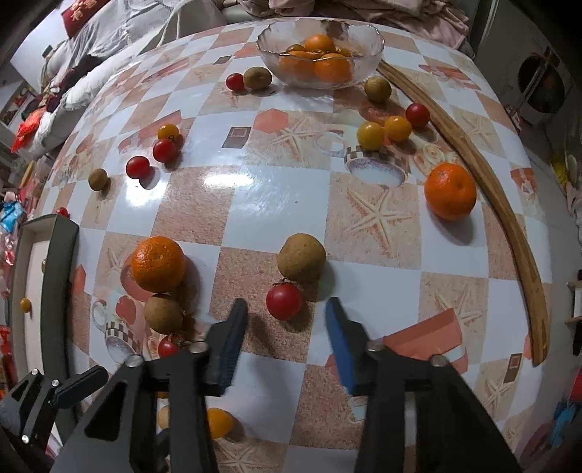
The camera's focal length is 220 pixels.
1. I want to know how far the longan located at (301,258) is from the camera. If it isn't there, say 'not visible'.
11.4 centimetres
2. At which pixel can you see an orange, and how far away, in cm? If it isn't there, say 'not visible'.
(450,196), 10.7 centimetres
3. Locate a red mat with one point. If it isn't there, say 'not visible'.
not visible
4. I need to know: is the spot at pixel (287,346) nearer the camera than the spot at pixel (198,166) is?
yes
